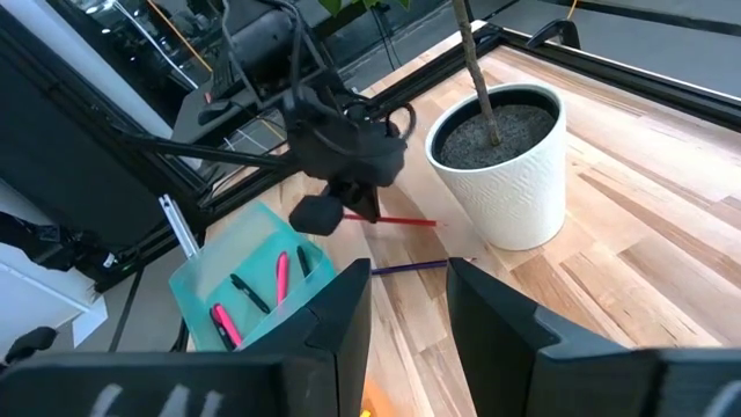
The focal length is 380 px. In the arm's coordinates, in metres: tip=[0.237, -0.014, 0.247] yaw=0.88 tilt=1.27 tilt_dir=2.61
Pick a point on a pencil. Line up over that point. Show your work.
Pencil: pixel (405, 220)
Spot straight below the gripper: below the image
Gap right in the image ≈ -0.094 m
Gap up in the image ≈ 0.326 m
Image right, in the arm's axes = (cos(yaw), sin(yaw)) = (cos(0.88), sin(0.88)) = (0.637, 0.771)
Image up, in the arm's axes = (-sin(yaw), cos(yaw)) = (-0.771, 0.637)
Move = gap right * image right + gap up * image up = -0.094 * (0.637, 0.771) + 0.326 * (-0.771, 0.637) = (-0.311, 0.135) m
New position = tip + move = (0.237, -0.014) + (-0.311, 0.135) = (-0.074, 0.121) m
Distance to move = sqrt((-0.311)^2 + 0.135^2) = 0.339 m
Already lined up (within 0.02 m)? 0.339 >= 0.02, so no
